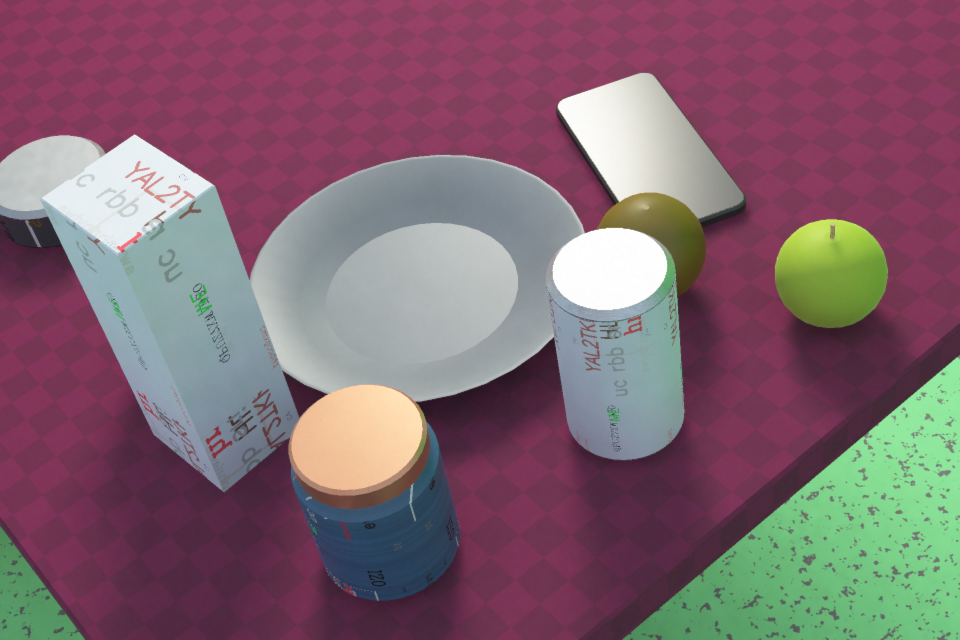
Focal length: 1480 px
<question>So how far away from us is the jar @ [374, 492] in this picture? Tell me briefly.</question>
<answer>The camera is separated from the jar @ [374, 492] by 70.9 cm.</answer>
<question>If I'm looking through this camera, how far away is the box @ [176, 307]? Use a full sentence.</question>
<answer>The picture puts the box @ [176, 307] at a depth of 74.8 cm.</answer>
<question>distance from camera to the phone @ [648, 147]? Use a full sentence.</question>
<answer>Seen from the camera, the phone @ [648, 147] lies at a depth of 98.0 cm.</answer>
<question>I want to know how far the spot at [634, 133] is from the camera. Use a full sentence.</question>
<answer>The spot at [634, 133] appears at a camera distance of 99.2 cm.</answer>
